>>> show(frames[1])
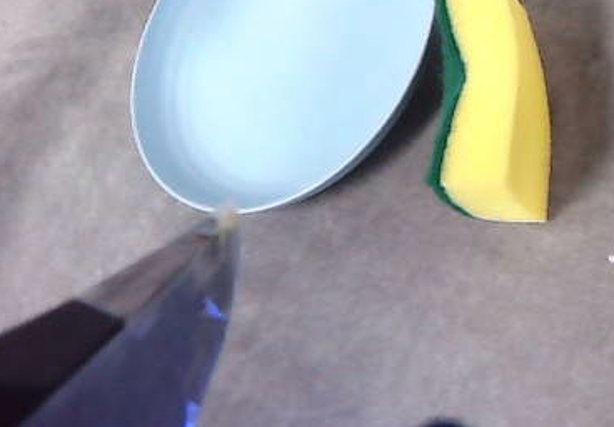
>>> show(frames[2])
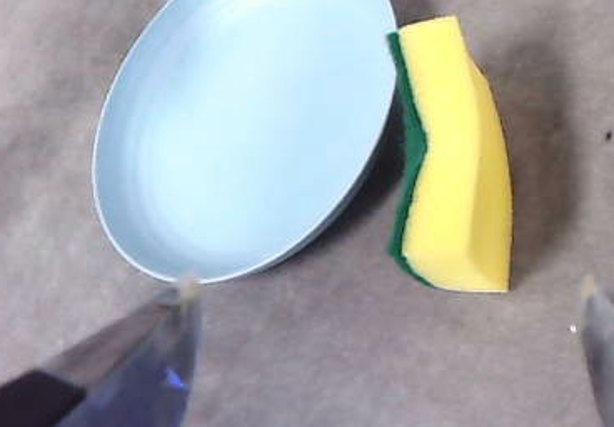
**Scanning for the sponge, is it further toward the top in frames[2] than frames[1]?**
no

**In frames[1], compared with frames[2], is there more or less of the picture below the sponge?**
more

